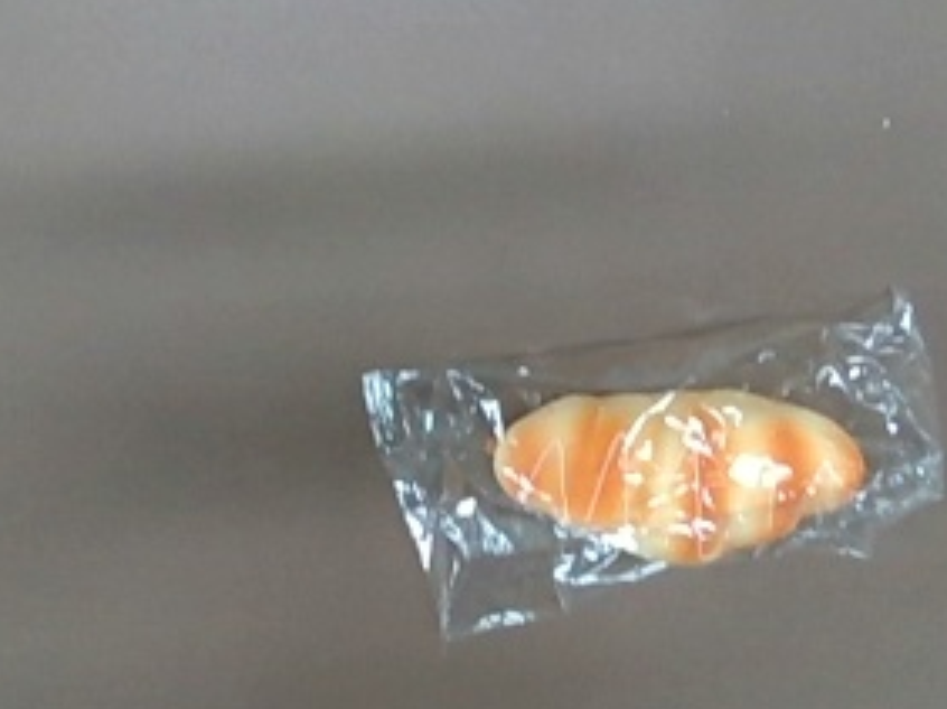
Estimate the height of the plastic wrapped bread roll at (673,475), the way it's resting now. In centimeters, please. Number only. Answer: 3.7
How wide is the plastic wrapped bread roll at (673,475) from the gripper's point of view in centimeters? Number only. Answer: 6.1
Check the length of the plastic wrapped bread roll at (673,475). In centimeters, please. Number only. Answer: 13.0
